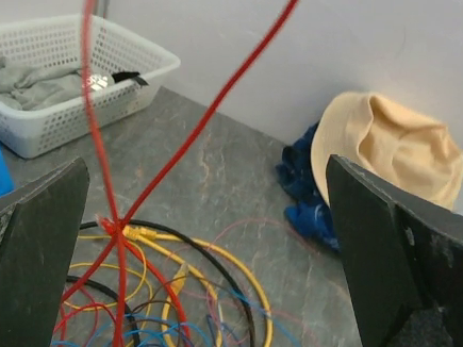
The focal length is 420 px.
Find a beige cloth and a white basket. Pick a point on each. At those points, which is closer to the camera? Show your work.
Beige cloth: pixel (393, 141), depth ≈ 62.1 cm
White basket: pixel (43, 43), depth ≈ 78.0 cm
Comparison: 62.1 < 78.0
Answer: beige cloth
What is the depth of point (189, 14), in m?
0.852
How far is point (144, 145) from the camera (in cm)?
69.4
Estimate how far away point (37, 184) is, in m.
0.113
